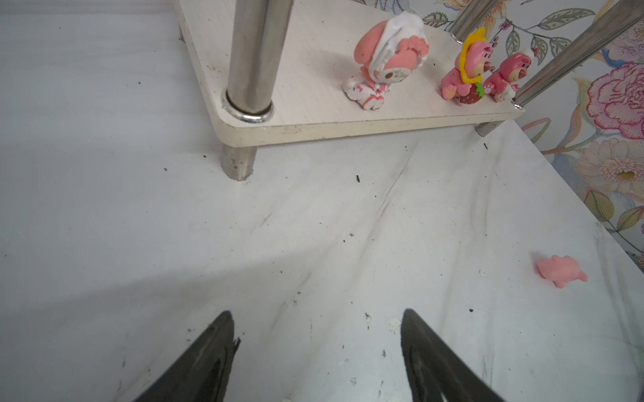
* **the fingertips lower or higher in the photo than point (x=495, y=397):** Higher.
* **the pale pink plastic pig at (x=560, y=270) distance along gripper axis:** 14.1 centimetres.
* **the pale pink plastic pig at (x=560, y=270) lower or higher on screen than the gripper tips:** Higher.
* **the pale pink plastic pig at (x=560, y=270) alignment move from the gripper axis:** Right 29.5 centimetres, down 11.1 centimetres.
